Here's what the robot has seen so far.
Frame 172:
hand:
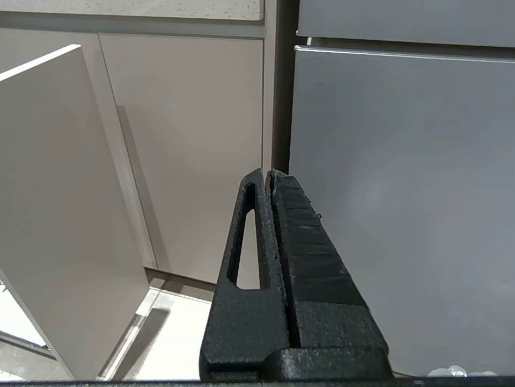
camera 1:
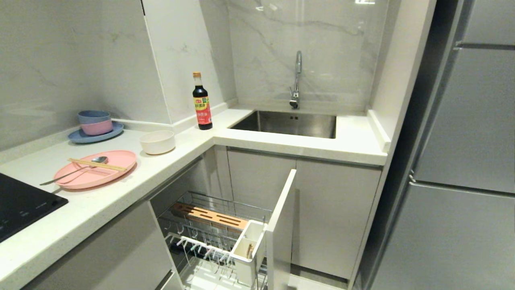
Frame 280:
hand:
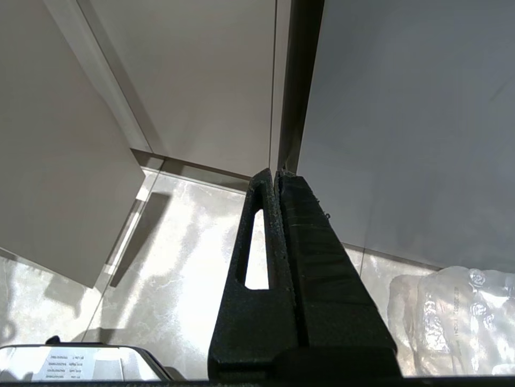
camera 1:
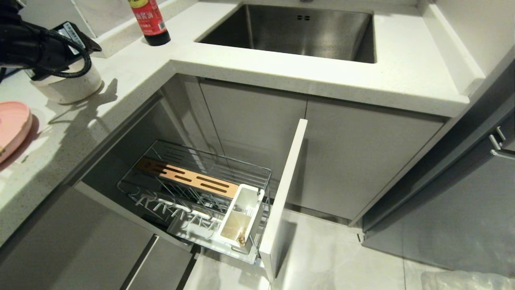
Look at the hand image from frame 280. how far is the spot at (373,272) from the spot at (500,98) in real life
55.4cm
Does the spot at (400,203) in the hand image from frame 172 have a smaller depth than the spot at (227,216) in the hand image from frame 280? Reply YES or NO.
YES
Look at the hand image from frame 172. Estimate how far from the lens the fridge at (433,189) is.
51.8cm
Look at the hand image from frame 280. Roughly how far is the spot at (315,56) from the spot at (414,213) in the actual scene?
33.6cm
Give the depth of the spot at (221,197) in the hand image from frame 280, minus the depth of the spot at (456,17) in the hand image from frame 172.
51.8cm
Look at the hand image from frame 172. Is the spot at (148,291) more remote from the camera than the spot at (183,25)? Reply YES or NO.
YES
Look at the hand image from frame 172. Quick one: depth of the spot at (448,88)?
42.7cm
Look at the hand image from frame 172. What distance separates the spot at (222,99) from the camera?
62.0cm
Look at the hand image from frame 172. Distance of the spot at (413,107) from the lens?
45.5cm
